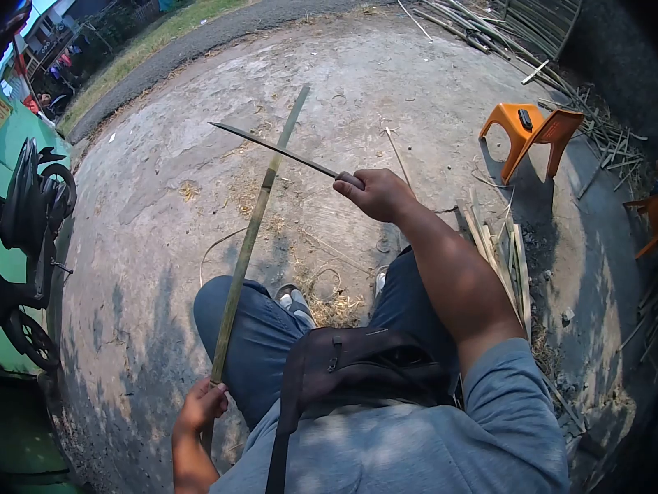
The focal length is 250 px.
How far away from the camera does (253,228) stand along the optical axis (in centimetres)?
43.3

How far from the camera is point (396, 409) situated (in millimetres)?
277

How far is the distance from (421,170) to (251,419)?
97.1 cm

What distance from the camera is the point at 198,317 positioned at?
42.3 centimetres

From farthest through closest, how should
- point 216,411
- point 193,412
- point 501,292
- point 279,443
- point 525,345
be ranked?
point 216,411 → point 193,412 → point 501,292 → point 525,345 → point 279,443

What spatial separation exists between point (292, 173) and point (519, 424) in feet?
3.291

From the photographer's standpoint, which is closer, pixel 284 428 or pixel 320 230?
pixel 284 428

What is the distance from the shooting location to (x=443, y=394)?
0.317 meters

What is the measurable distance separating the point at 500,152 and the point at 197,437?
1390 mm

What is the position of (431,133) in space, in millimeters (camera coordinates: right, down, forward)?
(454, -503, 973)

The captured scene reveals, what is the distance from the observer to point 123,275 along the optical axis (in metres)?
0.876

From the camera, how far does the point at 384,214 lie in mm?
382

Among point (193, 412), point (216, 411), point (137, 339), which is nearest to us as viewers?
point (193, 412)

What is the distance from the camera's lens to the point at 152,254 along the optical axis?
90.2 centimetres

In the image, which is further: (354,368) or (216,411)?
(216,411)

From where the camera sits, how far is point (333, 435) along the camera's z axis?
0.250 meters

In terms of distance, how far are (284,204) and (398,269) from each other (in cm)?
60.0

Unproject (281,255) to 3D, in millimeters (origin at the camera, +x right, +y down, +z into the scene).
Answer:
(-166, 30, 869)

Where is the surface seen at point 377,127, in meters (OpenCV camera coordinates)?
(0.216, -0.524, 1.008)

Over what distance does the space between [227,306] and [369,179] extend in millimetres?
318

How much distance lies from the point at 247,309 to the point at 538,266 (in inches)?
40.70

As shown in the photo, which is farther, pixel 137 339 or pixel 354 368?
pixel 137 339

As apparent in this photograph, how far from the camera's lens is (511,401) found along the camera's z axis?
0.597 ft
